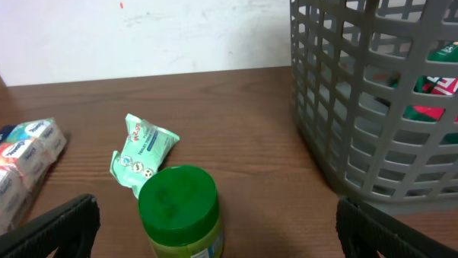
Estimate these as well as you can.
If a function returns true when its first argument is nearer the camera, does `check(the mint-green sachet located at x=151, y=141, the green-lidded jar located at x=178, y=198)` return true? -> no
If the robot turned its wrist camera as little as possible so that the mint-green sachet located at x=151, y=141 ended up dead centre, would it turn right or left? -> left
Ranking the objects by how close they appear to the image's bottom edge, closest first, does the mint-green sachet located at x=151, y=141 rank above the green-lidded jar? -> no
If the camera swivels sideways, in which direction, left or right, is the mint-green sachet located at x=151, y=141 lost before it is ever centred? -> right
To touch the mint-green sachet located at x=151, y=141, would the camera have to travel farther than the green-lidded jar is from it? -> yes
